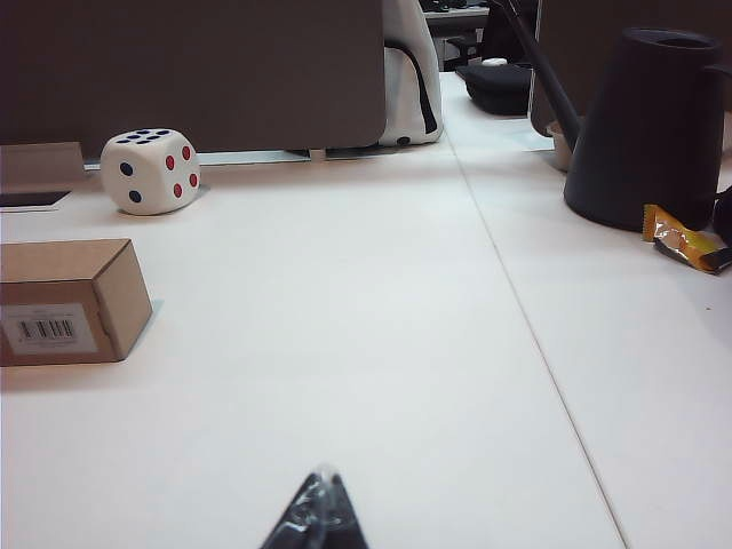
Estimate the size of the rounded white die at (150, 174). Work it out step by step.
True span ≈ 10.3 cm
Endpoints: (147, 130), (153, 215)
Span in the image = sqrt((153 - 147)^2 + (215 - 130)^2) = 85 px
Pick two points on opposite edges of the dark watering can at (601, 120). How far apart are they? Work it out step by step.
True span ≈ 16.3 cm
Endpoints: (584, 217), (614, 49)
Span in the image = sqrt((614 - 584)^2 + (217 - 49)^2) = 171 px
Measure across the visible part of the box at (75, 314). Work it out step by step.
True span ≈ 9.0 cm
Endpoints: (73, 241), (77, 363)
Span in the image = sqrt((77 - 73)^2 + (363 - 241)^2) = 122 px
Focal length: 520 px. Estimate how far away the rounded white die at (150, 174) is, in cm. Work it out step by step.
Distance = focal length * true span / span in the image = 520 * 10.3 / 85 = 63.0 cm
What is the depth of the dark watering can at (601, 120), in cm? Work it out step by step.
Distance = focal length * true span / span in the image = 520 * 16.3 / 171 = 49.6 cm
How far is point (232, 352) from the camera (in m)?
0.375
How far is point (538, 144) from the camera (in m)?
0.784
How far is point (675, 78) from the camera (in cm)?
46.0
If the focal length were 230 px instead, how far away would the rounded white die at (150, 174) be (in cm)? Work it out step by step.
Distance = focal length * true span / span in the image = 230 * 10.3 / 85 = 27.9 cm
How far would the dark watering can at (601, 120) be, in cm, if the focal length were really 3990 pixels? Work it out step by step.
Distance = focal length * true span / span in the image = 3990 * 16.3 / 171 = 380.3 cm
